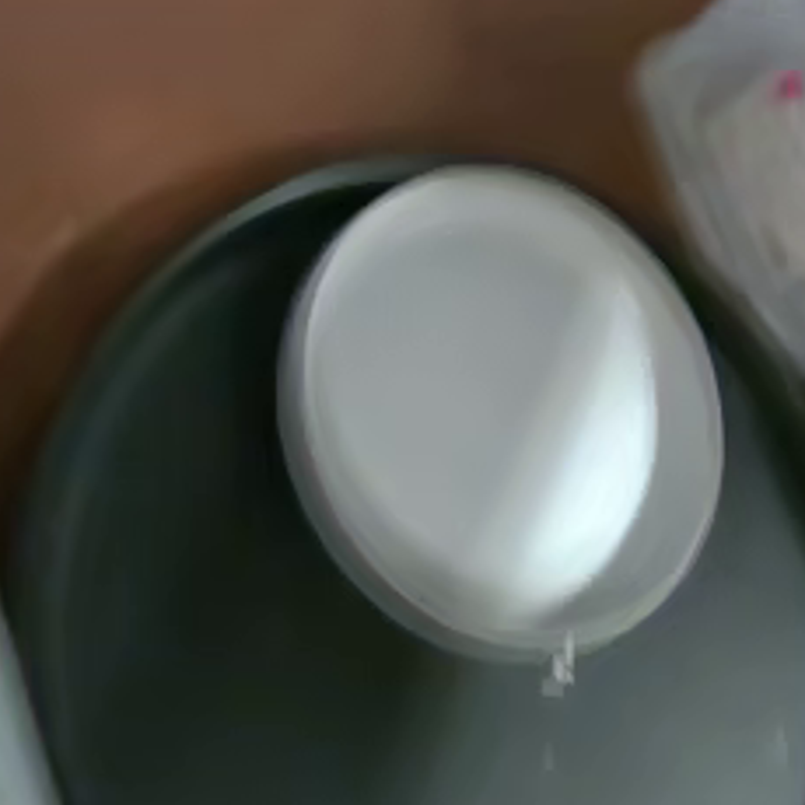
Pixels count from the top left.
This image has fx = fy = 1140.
Edge to edge, how wide is the bowl at pixel (502, 418)? No need to be exact. 7 in
the depth at the bowl at pixel (502, 418)? No need to be exact. 18 in
